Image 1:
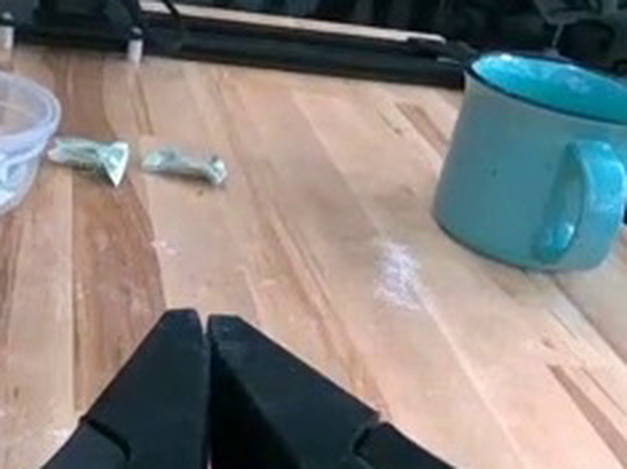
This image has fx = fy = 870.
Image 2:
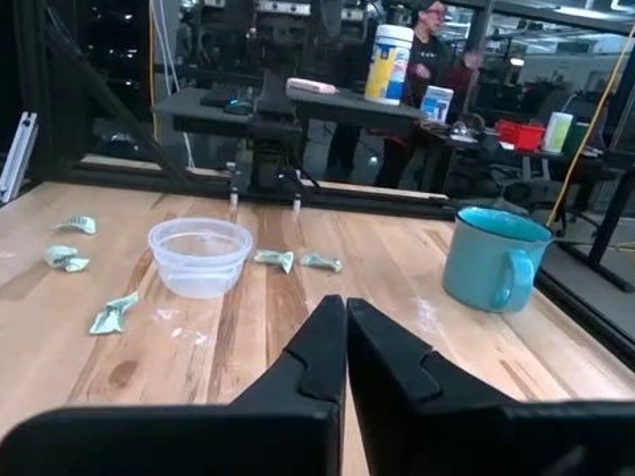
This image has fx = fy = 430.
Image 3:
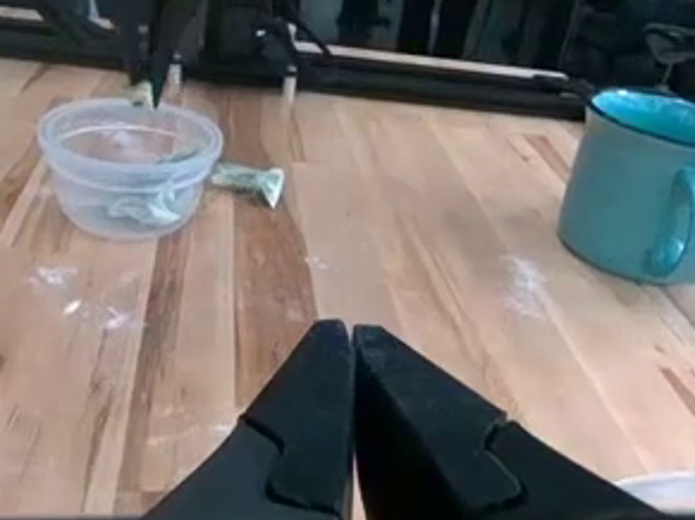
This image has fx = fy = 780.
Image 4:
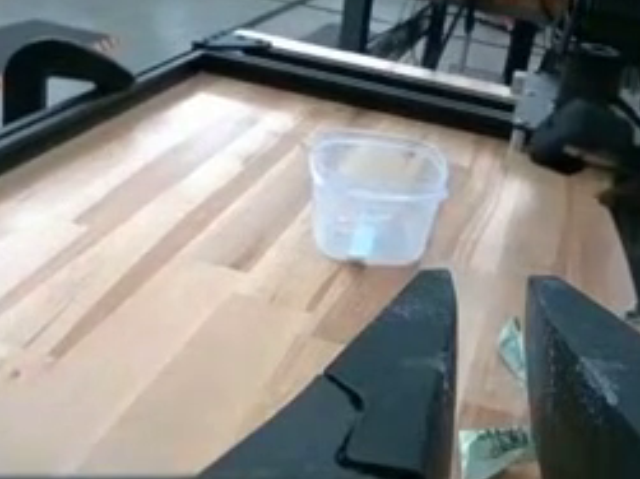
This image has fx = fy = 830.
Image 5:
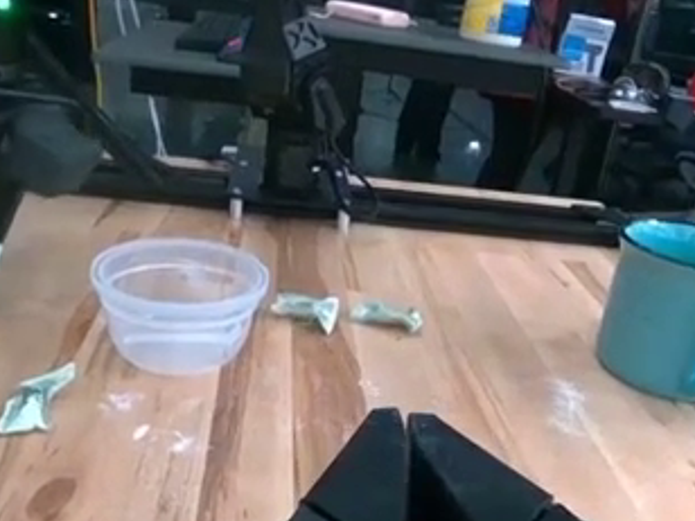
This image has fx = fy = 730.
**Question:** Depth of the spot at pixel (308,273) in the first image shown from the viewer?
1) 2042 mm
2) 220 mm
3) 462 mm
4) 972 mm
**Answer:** 3) 462 mm

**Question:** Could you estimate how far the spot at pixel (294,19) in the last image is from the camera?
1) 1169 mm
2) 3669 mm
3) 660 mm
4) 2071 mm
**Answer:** 3) 660 mm

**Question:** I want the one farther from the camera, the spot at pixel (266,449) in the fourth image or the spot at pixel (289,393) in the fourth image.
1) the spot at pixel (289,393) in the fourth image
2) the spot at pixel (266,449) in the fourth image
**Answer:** 1) the spot at pixel (289,393) in the fourth image

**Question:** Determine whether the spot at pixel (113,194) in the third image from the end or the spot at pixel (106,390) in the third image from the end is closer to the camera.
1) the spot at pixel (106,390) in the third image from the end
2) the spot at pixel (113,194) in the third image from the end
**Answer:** 1) the spot at pixel (106,390) in the third image from the end

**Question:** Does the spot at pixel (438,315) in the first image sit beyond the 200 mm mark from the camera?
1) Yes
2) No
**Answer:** 1) Yes

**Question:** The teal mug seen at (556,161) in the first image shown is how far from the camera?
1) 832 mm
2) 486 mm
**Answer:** 2) 486 mm

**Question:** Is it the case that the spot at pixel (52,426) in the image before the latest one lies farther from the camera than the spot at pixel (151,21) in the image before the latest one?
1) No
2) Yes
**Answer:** 1) No

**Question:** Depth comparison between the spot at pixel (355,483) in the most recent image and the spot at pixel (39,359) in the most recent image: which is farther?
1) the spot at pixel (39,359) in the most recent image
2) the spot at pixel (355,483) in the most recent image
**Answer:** 1) the spot at pixel (39,359) in the most recent image

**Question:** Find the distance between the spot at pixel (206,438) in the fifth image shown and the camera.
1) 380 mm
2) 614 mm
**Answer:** 1) 380 mm

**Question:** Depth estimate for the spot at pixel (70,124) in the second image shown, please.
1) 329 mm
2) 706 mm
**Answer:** 2) 706 mm

